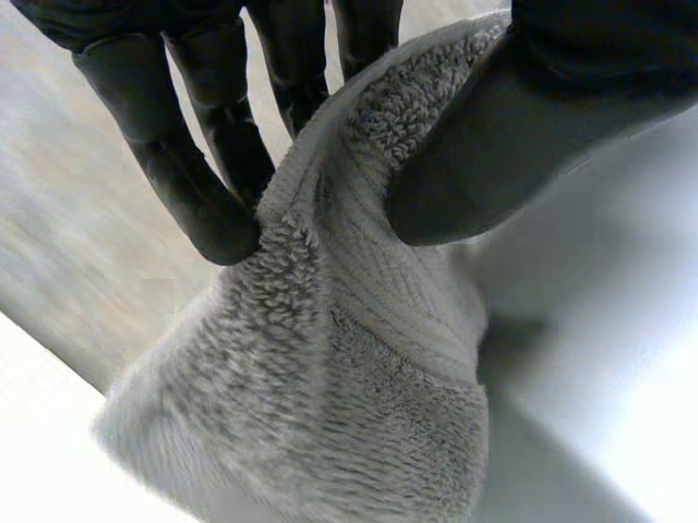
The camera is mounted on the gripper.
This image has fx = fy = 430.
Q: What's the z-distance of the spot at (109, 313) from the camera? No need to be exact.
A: 600 mm, roughly.
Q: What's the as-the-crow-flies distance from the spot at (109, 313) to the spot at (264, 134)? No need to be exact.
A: About 334 mm apart.
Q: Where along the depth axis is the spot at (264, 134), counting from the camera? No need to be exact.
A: Close to 604 mm.
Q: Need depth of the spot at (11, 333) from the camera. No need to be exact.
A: Depth: 572 mm.
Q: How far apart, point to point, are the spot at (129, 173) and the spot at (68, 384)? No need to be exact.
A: approx 298 mm
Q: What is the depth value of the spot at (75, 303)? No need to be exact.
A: Roughly 590 mm.
